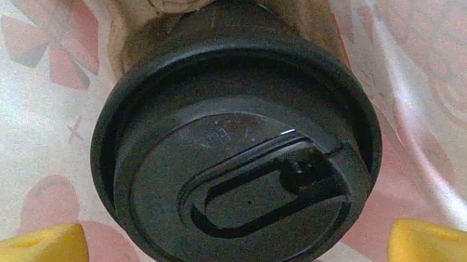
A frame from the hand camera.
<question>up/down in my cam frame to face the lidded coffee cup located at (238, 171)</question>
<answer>Up</answer>
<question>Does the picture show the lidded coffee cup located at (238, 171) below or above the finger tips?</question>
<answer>Above</answer>
